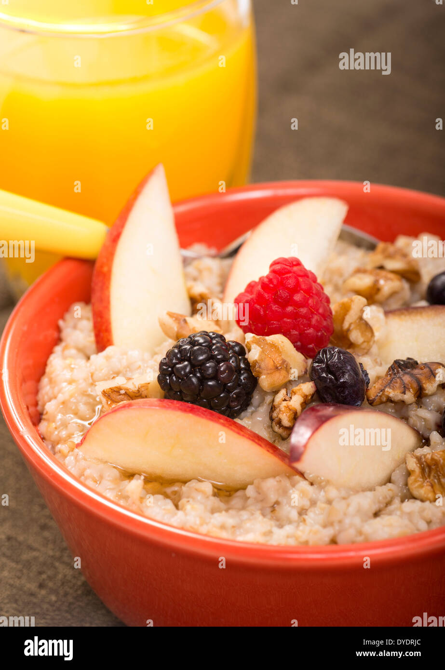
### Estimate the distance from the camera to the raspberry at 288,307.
31.9 cm

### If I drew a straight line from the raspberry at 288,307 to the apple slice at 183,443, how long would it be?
5.4 cm

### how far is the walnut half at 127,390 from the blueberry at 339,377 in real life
5.8 cm

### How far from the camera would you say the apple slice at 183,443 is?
29.1 cm

